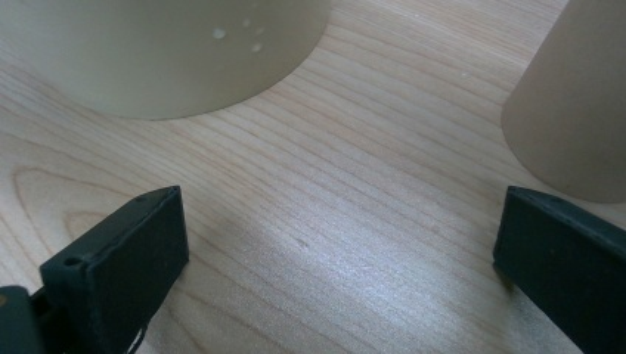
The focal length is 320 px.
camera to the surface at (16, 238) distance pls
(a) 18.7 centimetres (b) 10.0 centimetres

(b)

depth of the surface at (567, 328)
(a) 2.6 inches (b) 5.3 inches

(a)

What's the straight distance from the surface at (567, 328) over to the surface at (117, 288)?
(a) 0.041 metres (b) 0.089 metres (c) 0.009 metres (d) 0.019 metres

(b)

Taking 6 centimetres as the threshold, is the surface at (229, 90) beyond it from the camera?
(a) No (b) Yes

(b)

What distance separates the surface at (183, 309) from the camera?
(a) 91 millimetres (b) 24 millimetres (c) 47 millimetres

(a)

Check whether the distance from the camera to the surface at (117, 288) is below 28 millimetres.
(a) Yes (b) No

(b)

